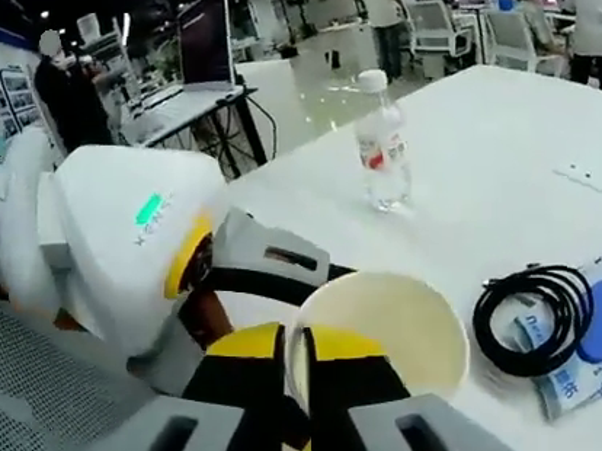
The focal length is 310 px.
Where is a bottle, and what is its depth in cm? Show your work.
Location: (383, 149)
Edges: (358, 142), (402, 137)
Size in the image = √((402 - 358)² + (142 - 137)²) = 44 px
Actual size ≈ 5.1 cm
Distance = focal length · actual size / size in the image = 310 · 5.1 / 44 = 35.9 cm
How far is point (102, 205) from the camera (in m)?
0.067
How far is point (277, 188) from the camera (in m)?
0.511
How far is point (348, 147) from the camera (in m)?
0.567
